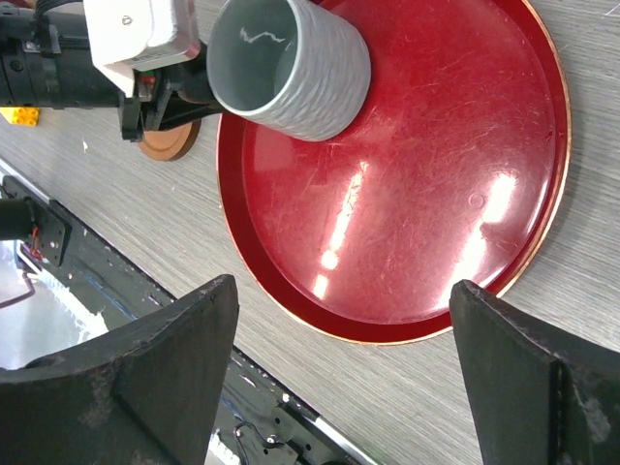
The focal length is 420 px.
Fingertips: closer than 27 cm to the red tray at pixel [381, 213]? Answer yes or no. yes
